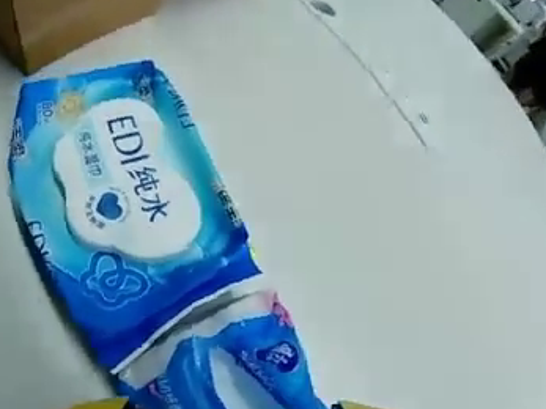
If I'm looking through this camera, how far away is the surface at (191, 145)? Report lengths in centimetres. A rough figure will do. Roughly 20 centimetres.
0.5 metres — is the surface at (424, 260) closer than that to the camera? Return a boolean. True
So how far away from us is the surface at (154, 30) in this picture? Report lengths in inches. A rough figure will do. Roughly 11 inches.
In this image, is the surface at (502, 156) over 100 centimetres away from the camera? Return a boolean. False
